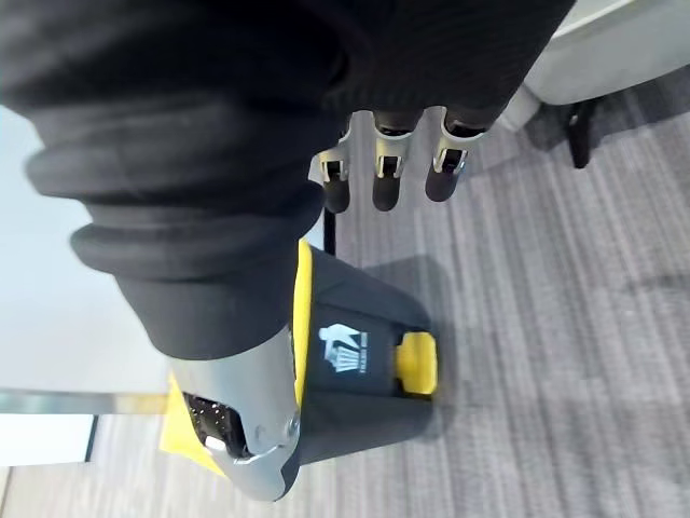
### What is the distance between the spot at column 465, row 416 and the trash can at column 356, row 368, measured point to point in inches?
10.9 inches

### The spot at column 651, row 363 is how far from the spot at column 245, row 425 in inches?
24.2 inches

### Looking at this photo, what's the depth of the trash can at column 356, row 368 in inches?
19.0 inches

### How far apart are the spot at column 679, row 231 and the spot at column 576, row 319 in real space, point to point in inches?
7.5 inches

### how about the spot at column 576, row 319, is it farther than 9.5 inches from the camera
yes

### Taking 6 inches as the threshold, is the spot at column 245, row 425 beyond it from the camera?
no

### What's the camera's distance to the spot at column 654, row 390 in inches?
17.5 inches

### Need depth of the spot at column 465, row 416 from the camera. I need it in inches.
23.9 inches

